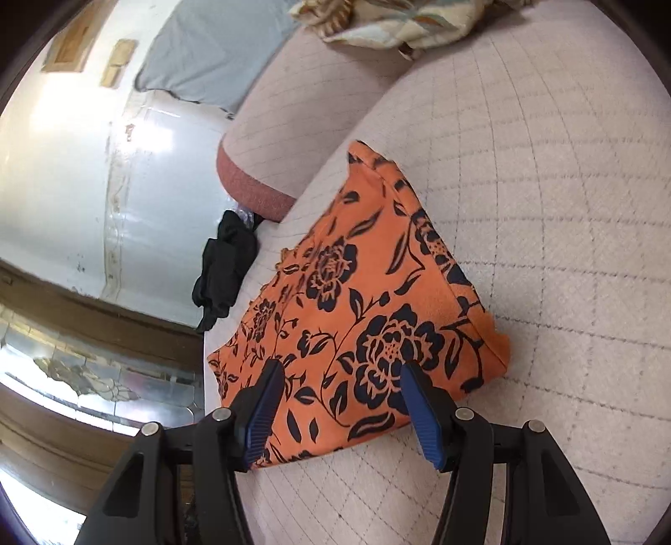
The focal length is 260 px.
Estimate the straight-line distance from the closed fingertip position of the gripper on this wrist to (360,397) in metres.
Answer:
0.068

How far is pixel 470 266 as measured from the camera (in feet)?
0.530

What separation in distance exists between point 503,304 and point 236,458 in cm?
15.7

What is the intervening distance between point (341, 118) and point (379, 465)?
51.9 cm

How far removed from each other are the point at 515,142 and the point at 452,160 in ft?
0.212

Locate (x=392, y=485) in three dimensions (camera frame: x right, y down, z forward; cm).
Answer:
(4.2, 15.1, 16.0)

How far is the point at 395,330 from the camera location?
17.4 centimetres

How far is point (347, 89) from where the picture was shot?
0.360 m

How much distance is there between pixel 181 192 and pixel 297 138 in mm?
551

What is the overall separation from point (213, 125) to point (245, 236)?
1.333ft

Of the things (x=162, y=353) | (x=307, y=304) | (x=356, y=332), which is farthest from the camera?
(x=162, y=353)

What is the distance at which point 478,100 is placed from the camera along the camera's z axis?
177 mm

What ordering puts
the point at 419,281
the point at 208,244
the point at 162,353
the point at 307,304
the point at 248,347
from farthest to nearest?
the point at 162,353 > the point at 208,244 > the point at 248,347 > the point at 307,304 > the point at 419,281

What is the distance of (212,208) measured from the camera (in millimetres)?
806

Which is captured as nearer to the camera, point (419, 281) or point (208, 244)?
point (419, 281)

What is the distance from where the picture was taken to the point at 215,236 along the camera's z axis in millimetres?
901

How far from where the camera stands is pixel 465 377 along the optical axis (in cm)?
13.1

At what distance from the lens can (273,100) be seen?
0.387m

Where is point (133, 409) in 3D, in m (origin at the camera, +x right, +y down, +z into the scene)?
(-0.885, 0.496, 0.760)

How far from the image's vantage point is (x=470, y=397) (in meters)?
0.136

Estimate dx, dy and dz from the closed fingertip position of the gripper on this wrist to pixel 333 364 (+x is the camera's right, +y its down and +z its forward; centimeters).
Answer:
(-0.6, 2.3, 8.2)

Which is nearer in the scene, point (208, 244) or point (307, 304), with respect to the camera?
point (307, 304)

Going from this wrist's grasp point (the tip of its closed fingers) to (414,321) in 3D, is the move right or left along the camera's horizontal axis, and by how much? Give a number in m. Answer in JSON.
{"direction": "right", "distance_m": 0.048}

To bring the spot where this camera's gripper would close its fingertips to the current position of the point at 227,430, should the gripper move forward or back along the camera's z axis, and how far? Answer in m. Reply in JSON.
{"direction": "back", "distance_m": 0.061}

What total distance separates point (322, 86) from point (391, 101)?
0.149 m

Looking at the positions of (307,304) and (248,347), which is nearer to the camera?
(307,304)

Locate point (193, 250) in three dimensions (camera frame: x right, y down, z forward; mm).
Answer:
(-599, -180, 926)
